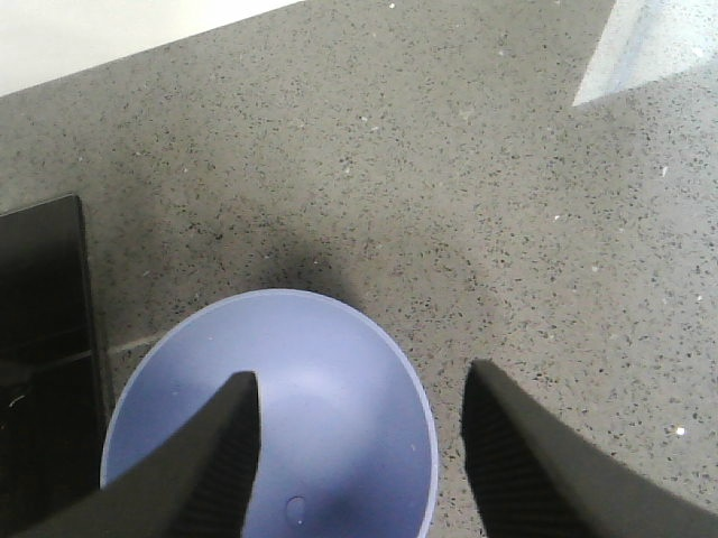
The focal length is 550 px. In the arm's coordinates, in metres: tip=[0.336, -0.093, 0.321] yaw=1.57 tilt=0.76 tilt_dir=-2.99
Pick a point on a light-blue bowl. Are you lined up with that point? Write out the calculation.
Light-blue bowl: pixel (348, 470)
Going straight down, the gripper lands at: (413, 448)
Error right in the picture ≈ -0.038 m
Error up in the picture ≈ -0.008 m
Picture right, in the arm's axes = (cos(yaw), sin(yaw)) = (cos(1.57), sin(1.57)) = (0.001, 1.000)
Picture up, in the arm's axes = (-sin(yaw), cos(yaw)) = (-1.000, 0.001)
Move = error right × picture right + error up × picture up = -0.038 × (0.001, 1.000) + (-0.008) × (-1.000, 0.001) = (0.008, -0.038) m
Target = tip + move = (0.336, -0.093) + (0.008, -0.038) = (0.344, -0.131) m
Distance to move = √(0.008² + (-0.038)²) = 0.039 m
Lined up (within 0.02 m)? 0.039 ≥ 0.02, so no
